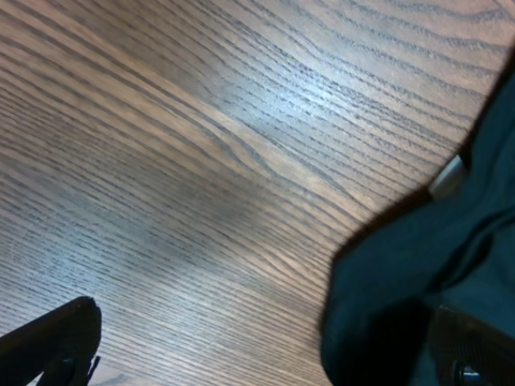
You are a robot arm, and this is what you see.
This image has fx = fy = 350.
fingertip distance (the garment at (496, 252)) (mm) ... 195
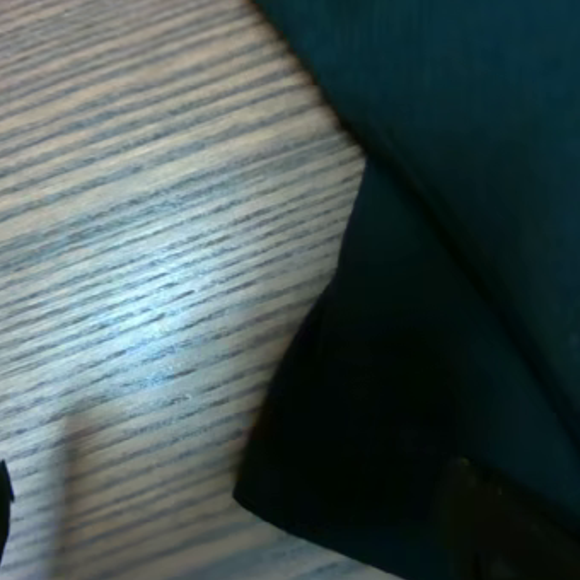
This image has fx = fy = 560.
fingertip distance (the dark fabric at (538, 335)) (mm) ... 74
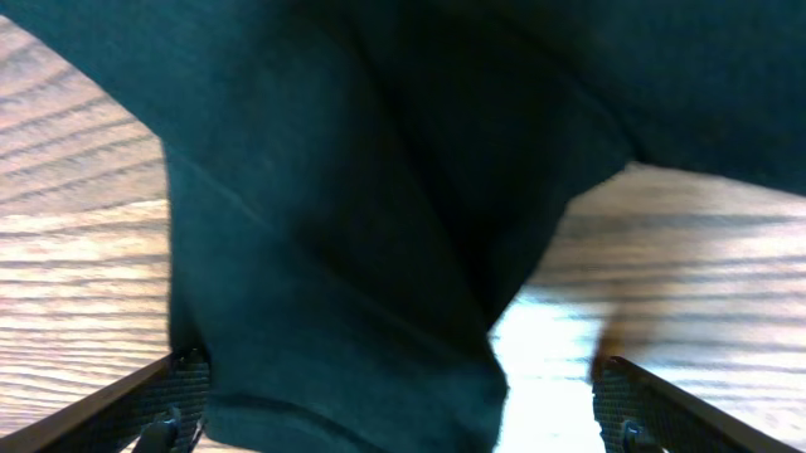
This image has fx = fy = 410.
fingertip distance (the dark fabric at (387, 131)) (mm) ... 55
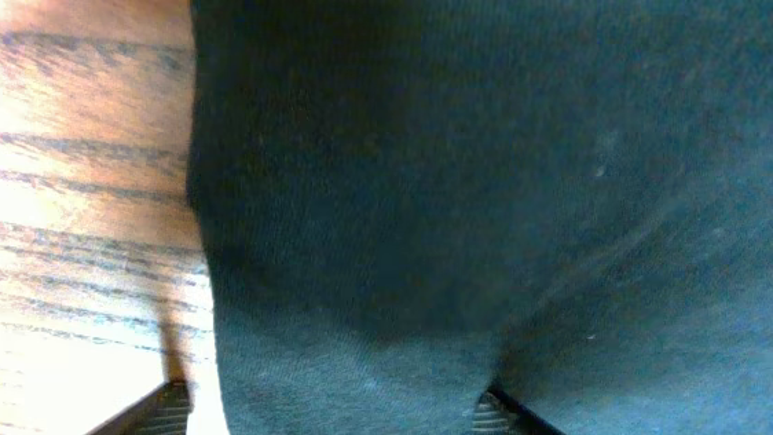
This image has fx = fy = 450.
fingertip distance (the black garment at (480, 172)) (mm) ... 57
